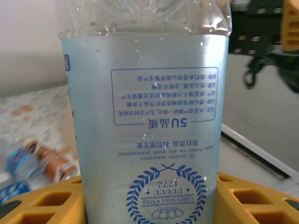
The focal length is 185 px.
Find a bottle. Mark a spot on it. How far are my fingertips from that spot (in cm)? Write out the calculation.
Where the fingertips would meet: at (151, 180), depth ≈ 9.3 cm
Bottle: at (149, 117), depth ≈ 5.8 cm
Forward = object depth - fingertip depth = 5.8 - 9.3 = -3.5 cm
Right of the fingertips ≈ -0.1 cm
Down from the fingertips ≈ -3.3 cm
Straight-line distance = √(forward² + right² + down²) = √((-3.5)² + (-0.1)² + (-3.3)²) = 4.8 cm
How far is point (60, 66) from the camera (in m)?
0.817
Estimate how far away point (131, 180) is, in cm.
6.1
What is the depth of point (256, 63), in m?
0.282
